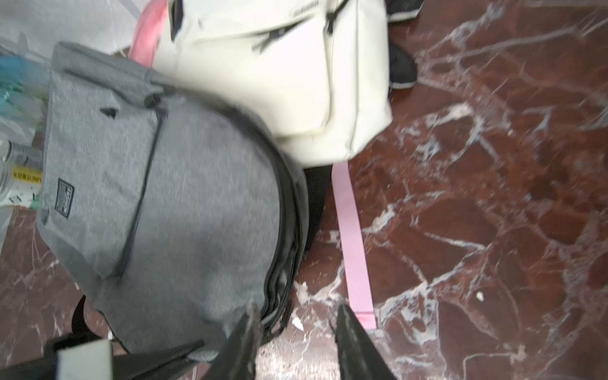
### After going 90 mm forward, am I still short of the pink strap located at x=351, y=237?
yep

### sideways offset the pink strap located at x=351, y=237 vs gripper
6.6 cm to the right

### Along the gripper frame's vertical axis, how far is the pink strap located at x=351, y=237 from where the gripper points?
7.7 cm down

